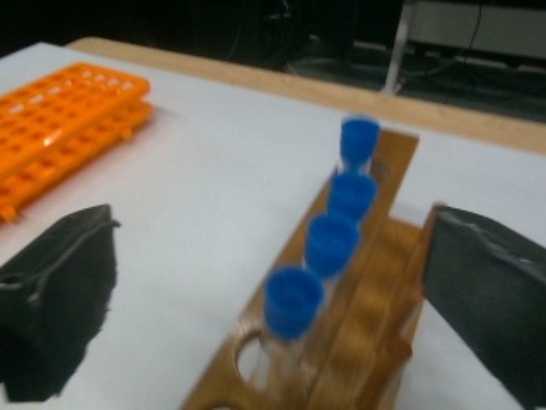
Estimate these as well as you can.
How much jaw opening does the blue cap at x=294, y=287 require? 1.4 cm.
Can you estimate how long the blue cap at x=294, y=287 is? 2.1 cm.
